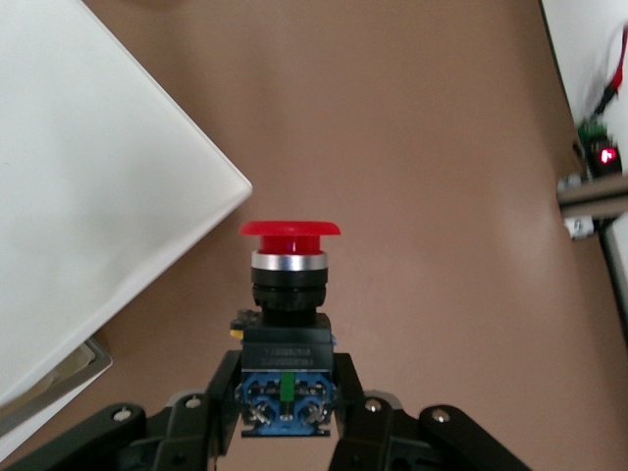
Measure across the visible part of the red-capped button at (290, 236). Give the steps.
True span ≈ 1.1 cm
Opposite edges: (290, 221), (290, 253)
Span in the image = 253 − 221 = 32 px
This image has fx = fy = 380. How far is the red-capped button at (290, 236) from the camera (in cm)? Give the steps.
Depth = focal length × true span / span in the image = 380 × 1.1 / 32 = 13.1 cm
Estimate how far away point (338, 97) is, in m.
0.452
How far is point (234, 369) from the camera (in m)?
0.142
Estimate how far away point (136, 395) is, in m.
0.412
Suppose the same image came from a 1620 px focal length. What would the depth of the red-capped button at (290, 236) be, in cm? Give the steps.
Depth = focal length × true span / span in the image = 1620 × 1.1 / 32 = 55.7 cm
